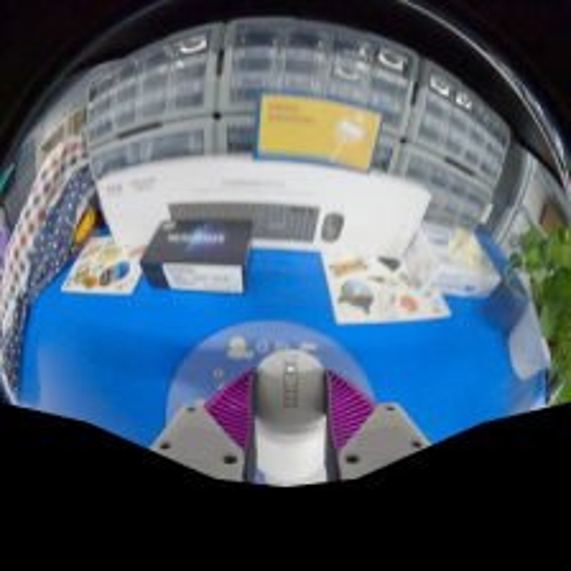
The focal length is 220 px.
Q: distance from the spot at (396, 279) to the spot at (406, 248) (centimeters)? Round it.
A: About 7 cm.
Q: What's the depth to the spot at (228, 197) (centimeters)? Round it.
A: About 28 cm.
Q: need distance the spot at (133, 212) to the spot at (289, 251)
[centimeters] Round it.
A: About 27 cm.
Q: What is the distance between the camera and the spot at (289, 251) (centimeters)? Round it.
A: About 35 cm.
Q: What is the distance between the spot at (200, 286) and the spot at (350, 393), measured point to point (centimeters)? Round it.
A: About 23 cm.
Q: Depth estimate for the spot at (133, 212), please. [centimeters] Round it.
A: About 28 cm.
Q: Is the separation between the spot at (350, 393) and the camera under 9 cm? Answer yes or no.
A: No.
